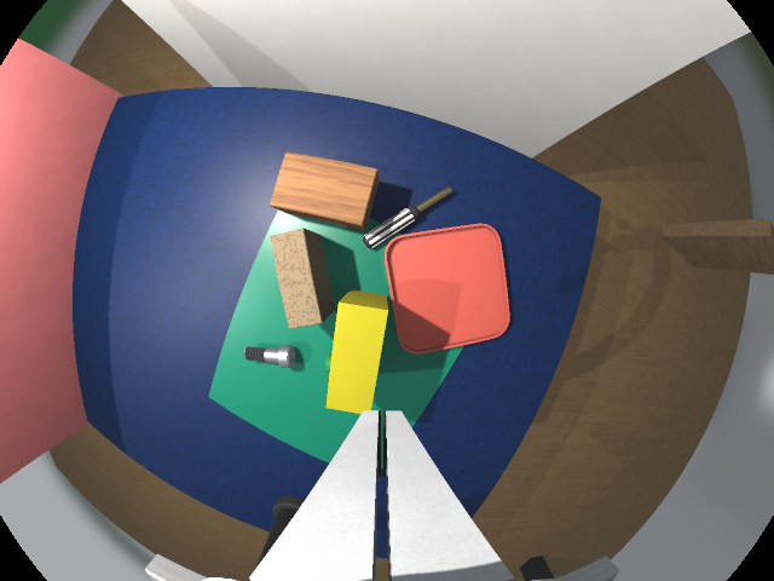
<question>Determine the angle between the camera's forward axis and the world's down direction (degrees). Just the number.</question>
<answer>6</answer>
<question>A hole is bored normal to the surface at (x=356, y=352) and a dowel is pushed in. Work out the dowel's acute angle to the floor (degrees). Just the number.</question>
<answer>90</answer>
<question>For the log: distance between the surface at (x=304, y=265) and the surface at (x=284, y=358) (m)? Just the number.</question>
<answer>0.135</answer>
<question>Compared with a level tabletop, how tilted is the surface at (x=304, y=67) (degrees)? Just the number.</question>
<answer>90</answer>
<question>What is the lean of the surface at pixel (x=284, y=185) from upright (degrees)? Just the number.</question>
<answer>90</answer>
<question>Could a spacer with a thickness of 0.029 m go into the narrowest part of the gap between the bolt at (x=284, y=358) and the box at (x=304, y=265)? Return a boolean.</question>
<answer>true</answer>
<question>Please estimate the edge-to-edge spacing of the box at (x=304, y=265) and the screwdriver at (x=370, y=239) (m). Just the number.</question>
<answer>0.052</answer>
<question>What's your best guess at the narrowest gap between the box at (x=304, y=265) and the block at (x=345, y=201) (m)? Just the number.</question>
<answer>0.017</answer>
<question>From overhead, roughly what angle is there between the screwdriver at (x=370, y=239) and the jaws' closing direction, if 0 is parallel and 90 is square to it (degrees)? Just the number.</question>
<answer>34</answer>
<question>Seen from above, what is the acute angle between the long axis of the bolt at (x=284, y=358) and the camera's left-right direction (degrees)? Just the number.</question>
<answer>1</answer>
